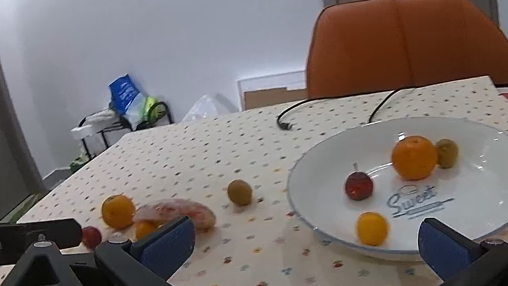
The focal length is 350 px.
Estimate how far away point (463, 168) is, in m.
0.307
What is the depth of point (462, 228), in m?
0.240
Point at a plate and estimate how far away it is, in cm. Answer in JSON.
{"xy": [478, 197], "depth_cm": 26.7}
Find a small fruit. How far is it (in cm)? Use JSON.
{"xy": [413, 157], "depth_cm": 30.2}
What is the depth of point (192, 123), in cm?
62.7
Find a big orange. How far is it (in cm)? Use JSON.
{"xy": [119, 210], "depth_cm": 32.3}
